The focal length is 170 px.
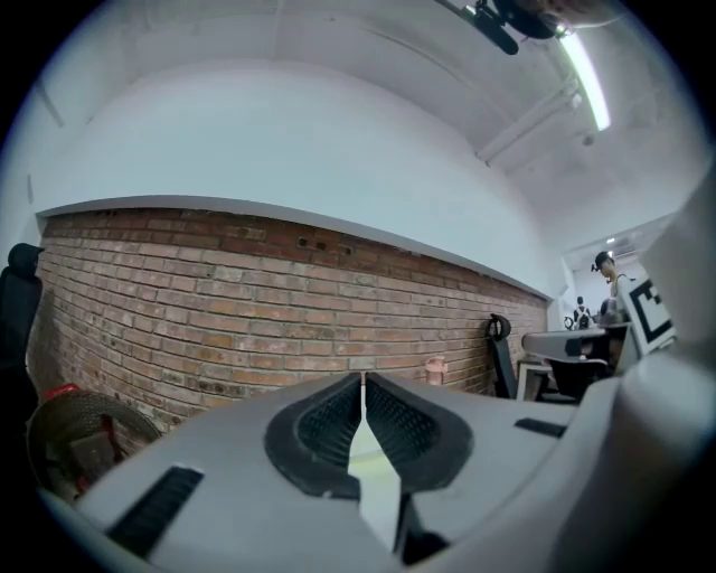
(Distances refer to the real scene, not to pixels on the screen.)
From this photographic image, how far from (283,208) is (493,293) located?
1.438m

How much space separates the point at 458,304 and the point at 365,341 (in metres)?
0.615

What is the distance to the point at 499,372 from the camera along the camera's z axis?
0.685 m

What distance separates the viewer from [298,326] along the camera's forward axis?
584mm

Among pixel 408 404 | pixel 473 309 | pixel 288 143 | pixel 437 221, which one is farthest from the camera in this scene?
pixel 473 309

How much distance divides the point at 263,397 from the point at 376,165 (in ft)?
2.953

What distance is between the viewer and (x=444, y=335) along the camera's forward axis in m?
0.823

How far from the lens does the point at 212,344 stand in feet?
1.491

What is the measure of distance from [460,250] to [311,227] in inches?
29.17

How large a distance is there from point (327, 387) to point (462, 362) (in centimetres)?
104.7

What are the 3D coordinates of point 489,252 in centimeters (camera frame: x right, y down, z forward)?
(82.8, -21.7, 91.5)

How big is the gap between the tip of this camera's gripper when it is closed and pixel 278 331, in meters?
0.548

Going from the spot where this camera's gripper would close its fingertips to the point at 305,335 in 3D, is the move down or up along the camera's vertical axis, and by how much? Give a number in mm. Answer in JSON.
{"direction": "down", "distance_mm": 128}

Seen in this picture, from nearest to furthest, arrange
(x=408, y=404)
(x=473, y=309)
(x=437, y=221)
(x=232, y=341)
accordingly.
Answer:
(x=408, y=404)
(x=232, y=341)
(x=437, y=221)
(x=473, y=309)

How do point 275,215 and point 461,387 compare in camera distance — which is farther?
point 461,387

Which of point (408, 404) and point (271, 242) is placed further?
point (271, 242)

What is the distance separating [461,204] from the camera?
2.958 feet

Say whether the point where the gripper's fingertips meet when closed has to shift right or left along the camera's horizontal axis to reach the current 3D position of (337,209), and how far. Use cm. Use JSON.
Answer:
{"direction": "left", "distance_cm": 9.3}

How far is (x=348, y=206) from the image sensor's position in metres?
0.594

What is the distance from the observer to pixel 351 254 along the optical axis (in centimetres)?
71.9

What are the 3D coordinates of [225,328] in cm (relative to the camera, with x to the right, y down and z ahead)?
(-47.3, 14.9, 48.5)

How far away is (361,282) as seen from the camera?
0.711m

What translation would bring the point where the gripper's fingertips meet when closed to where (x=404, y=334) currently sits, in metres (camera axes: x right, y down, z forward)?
(0.191, 0.166, 0.625)

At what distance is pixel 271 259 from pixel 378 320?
50.0cm

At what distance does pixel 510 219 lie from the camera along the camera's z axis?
1.225m

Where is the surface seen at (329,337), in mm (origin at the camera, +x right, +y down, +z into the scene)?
(-118, 196, 616)

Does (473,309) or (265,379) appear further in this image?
(473,309)
